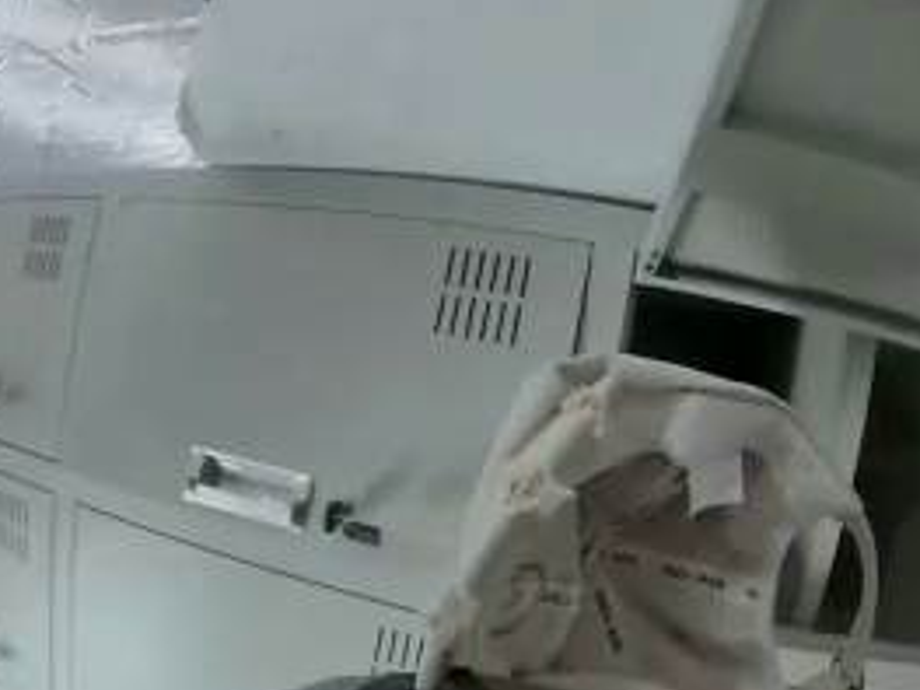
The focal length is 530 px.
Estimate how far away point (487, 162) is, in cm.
35.3
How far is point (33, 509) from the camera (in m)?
0.465
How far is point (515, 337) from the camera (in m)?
0.365
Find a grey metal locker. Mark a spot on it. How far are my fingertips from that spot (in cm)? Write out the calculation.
Where the fingertips would meet: pixel (398, 661), depth ≈ 10.7 cm
Grey metal locker: pixel (344, 355), depth ≈ 38.8 cm
Forward = object depth - fingertip depth = 38.8 - 10.7 = 28.1 cm
Right of the fingertips ≈ -5.7 cm
Down from the fingertips ≈ -9.5 cm
Total distance = sqrt(forward^2 + right^2 + down^2) = sqrt(28.1^2 + (-5.7)^2 + (-9.5)^2) = 30.2 cm
